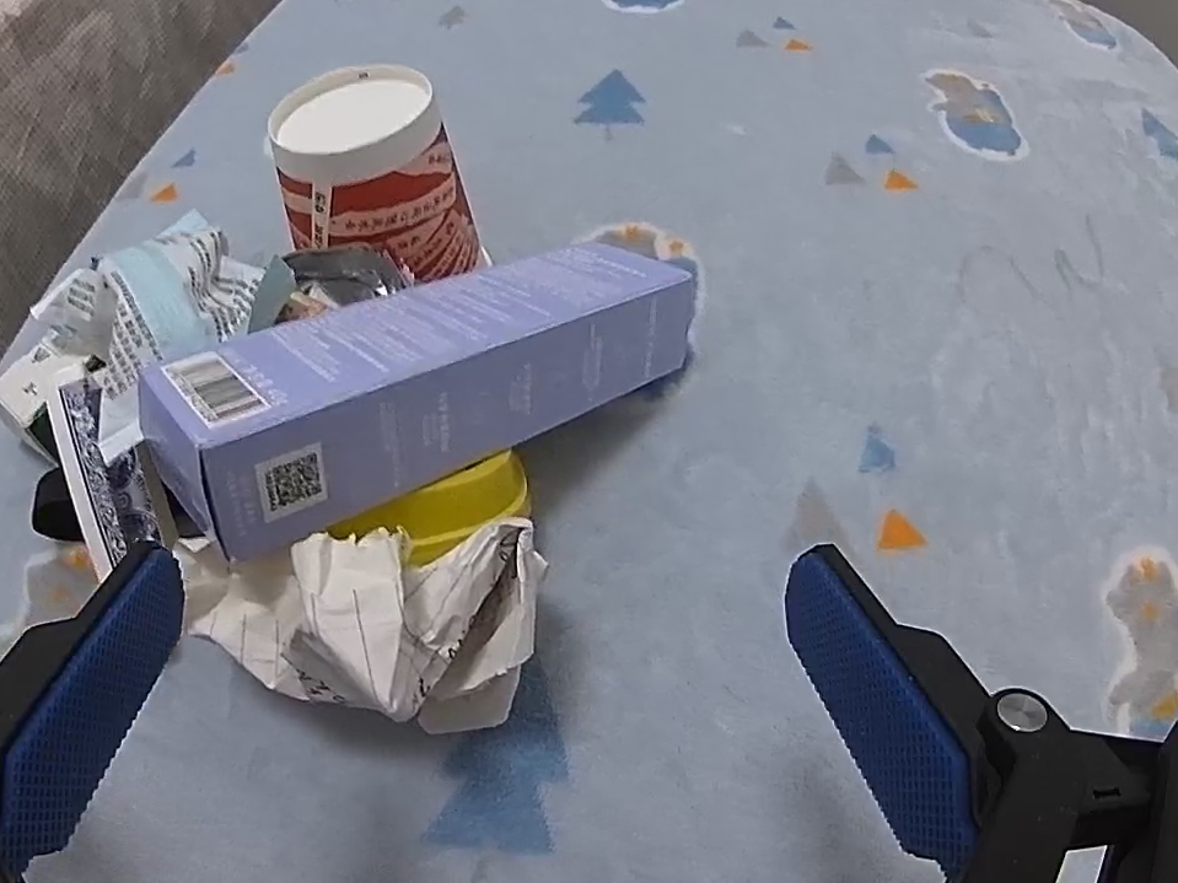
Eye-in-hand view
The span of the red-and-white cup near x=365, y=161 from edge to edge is 5.5 centimetres.
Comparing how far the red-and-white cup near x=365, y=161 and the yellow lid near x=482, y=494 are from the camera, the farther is the red-and-white cup.
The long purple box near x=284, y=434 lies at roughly 14.5 centimetres from the camera.
